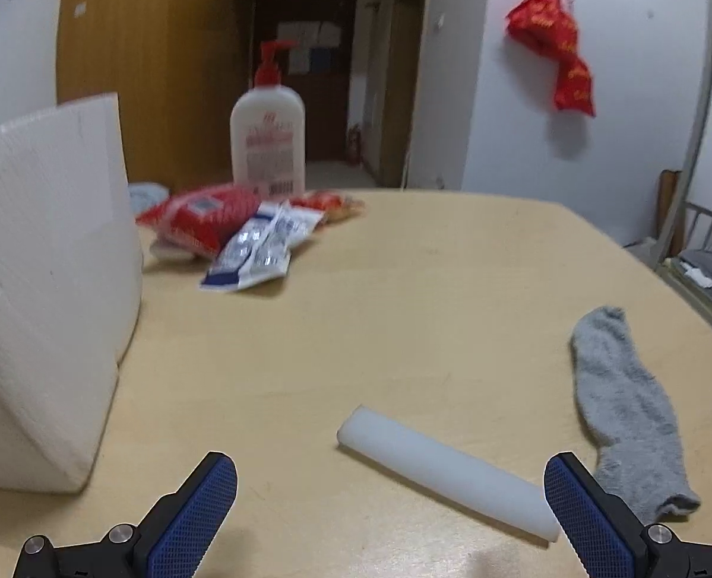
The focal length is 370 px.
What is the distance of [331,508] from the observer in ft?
0.432

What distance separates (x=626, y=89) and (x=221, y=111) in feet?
8.260

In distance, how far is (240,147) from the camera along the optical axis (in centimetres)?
36.7

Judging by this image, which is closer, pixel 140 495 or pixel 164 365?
pixel 140 495

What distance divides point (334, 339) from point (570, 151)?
71.86 inches

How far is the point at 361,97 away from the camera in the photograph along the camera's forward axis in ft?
11.980

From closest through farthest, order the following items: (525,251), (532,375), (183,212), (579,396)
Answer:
(579,396)
(532,375)
(183,212)
(525,251)

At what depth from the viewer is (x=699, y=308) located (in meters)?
0.910

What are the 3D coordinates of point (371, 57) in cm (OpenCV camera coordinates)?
(9.5, -240.8, 322.2)

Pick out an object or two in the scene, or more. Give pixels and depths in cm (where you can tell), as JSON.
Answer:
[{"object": "pump bottle", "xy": [268, 132], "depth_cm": 36.2}, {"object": "big white foam block", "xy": [19, 304]}, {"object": "white foam tube", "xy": [446, 480], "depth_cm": 13.6}, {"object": "blue-and-white packet", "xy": [260, 247], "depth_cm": 29.5}]

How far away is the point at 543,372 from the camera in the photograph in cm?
20.3

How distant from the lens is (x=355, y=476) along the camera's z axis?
5.73 inches

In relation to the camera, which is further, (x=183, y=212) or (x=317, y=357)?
(x=183, y=212)

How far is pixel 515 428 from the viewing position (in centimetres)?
16.7

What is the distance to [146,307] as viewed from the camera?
257 millimetres

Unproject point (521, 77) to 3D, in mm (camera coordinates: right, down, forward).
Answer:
(684, -973, 1306)

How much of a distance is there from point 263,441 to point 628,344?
240 millimetres

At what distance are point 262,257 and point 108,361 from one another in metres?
0.142
